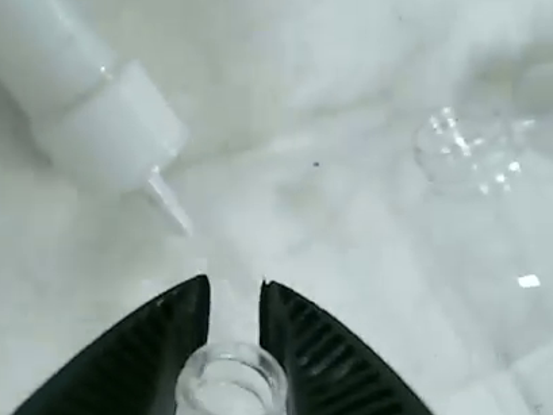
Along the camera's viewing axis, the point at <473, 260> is one hundred seventy-seven millimetres out.
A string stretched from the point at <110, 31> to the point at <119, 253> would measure fifty-one millimetres.
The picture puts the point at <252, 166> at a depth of one hundred forty-seven millimetres.
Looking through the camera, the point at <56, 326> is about one hundred forty-seven millimetres away.
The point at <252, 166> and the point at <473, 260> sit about seventy-four millimetres from each other.
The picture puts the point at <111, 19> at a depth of one hundred twenty-five millimetres.
